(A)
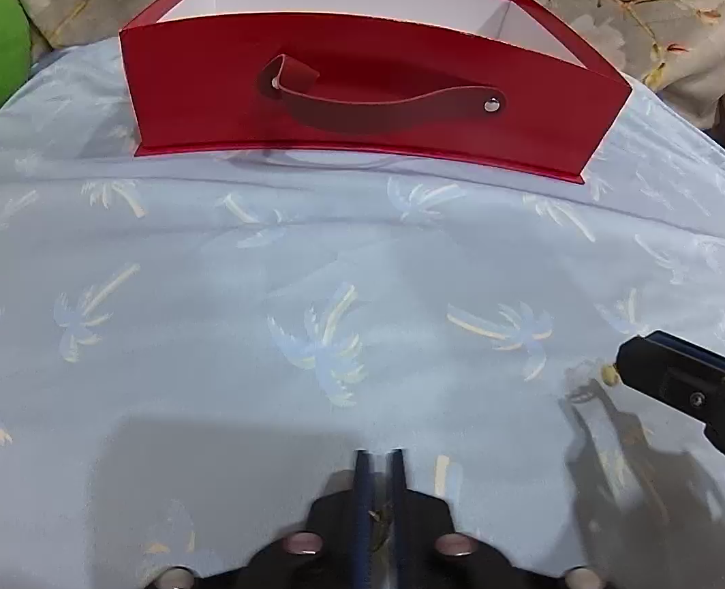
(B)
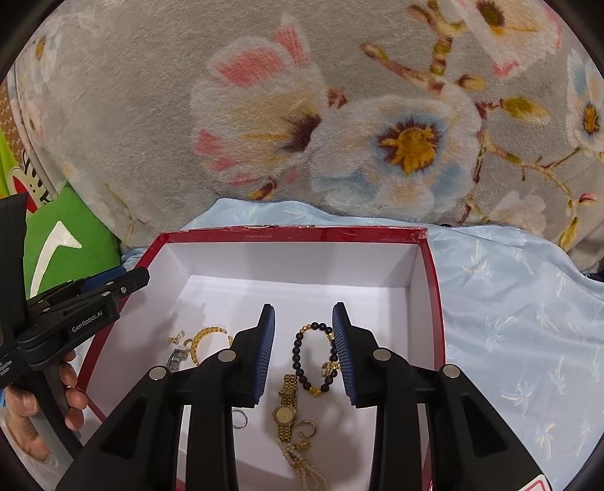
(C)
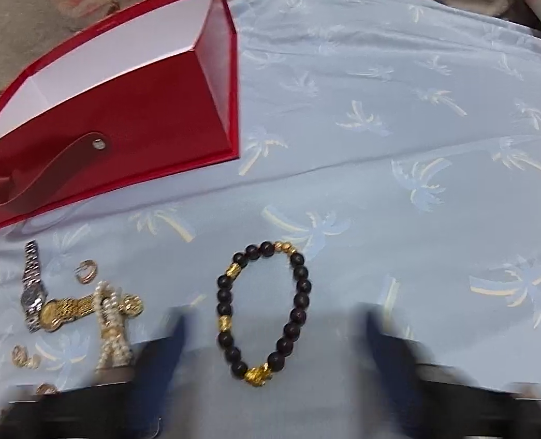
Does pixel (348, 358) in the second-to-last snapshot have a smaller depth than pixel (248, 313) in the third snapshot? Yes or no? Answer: yes
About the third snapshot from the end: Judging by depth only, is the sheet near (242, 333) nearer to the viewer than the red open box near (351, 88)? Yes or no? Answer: yes
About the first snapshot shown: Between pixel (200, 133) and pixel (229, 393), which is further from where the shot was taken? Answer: pixel (200, 133)
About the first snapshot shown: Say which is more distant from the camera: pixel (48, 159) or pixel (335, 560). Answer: pixel (48, 159)
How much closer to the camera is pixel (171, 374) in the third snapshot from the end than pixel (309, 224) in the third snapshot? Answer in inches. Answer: 1.8 inches
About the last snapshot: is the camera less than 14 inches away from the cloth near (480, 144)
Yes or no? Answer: yes
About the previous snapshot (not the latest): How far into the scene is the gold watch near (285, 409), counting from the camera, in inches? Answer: ~7.1 inches
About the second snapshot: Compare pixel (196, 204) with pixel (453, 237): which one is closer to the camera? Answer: pixel (453, 237)
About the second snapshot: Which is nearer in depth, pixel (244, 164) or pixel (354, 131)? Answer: pixel (354, 131)
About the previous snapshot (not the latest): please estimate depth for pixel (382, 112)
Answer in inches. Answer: ~7.6 inches
